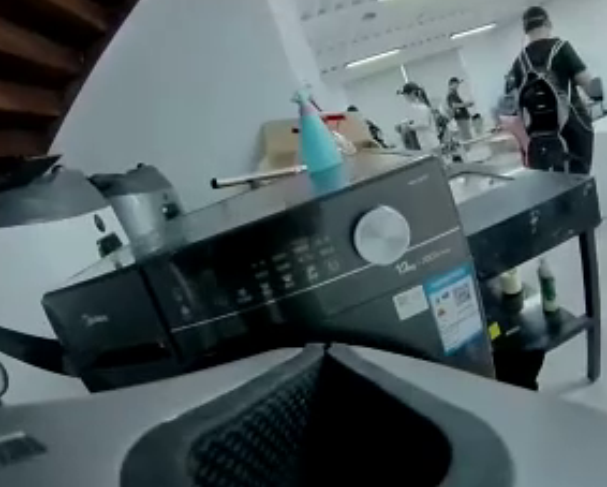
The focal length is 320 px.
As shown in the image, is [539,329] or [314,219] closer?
[314,219]

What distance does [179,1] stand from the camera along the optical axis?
144.6cm

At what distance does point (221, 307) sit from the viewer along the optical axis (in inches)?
14.79

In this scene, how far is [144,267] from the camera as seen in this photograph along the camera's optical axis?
14.48 inches

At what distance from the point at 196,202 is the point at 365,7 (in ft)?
12.34

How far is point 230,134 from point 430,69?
5547 millimetres

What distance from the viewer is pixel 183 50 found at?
5.055 feet

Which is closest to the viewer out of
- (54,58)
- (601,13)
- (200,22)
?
(54,58)

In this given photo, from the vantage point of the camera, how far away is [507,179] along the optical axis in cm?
105.7

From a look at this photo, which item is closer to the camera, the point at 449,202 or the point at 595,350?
the point at 449,202

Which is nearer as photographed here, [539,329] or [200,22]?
[539,329]

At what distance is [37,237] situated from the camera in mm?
594

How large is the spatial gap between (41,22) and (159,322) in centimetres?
167.3

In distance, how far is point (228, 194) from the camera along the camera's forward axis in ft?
5.96

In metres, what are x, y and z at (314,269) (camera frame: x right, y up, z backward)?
(0.012, -0.029, -0.363)

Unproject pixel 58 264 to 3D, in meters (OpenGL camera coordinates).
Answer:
(-0.532, -0.062, -0.627)

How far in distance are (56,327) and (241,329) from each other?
28.3 cm

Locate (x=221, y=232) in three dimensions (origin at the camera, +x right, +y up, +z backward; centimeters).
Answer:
(-9.0, 1.1, -35.6)

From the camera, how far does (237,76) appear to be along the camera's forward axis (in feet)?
5.34

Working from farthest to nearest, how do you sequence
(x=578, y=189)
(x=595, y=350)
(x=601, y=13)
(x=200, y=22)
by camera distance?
(x=601, y=13), (x=200, y=22), (x=595, y=350), (x=578, y=189)

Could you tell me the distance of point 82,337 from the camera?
407mm

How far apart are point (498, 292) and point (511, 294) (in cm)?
6.3

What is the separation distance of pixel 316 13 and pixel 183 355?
173.54 inches
